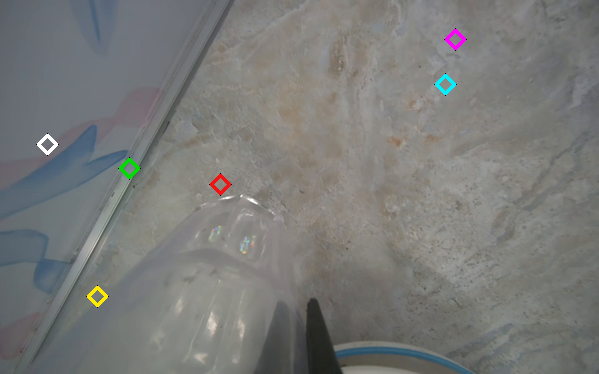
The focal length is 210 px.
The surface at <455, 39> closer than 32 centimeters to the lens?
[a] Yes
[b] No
a
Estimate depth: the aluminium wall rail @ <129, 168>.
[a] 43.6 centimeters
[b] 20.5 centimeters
b
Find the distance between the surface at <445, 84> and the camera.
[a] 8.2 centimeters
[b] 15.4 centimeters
b
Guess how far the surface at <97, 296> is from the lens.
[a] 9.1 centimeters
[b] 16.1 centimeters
b
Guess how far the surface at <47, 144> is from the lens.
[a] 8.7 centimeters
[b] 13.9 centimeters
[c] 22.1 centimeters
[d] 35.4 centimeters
b
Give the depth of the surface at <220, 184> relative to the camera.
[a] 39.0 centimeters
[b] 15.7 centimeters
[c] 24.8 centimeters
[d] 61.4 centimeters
b
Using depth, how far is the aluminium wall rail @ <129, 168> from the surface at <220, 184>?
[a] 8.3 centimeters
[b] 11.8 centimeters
b
